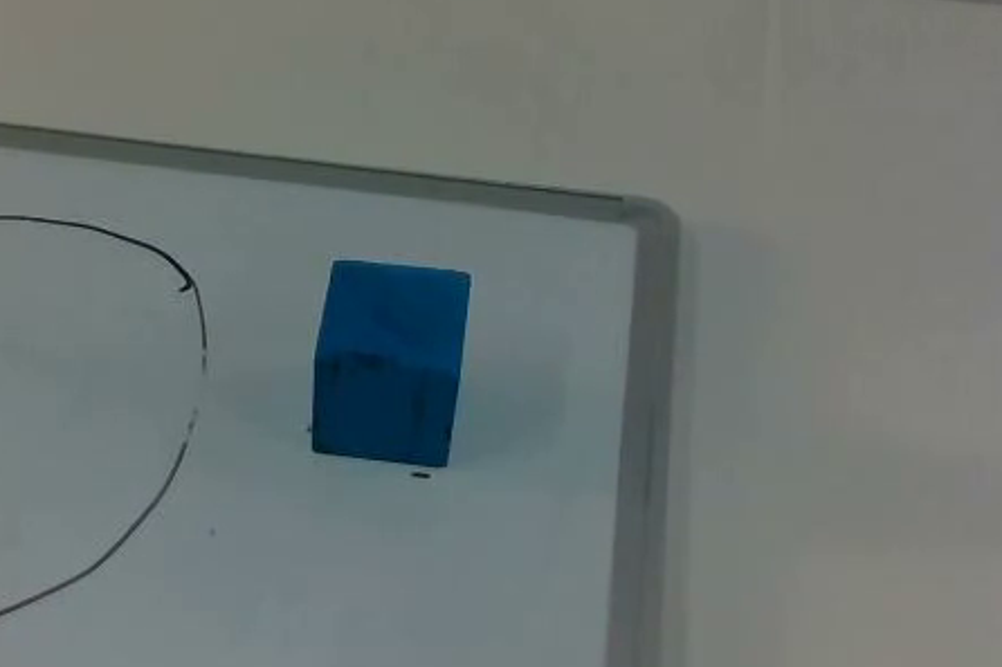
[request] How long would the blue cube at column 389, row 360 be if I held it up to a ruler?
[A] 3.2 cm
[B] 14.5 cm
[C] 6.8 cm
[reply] [C] 6.8 cm
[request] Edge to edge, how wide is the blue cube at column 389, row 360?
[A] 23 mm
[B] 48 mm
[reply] [B] 48 mm
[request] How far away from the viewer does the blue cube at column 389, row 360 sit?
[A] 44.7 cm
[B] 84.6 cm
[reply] [A] 44.7 cm
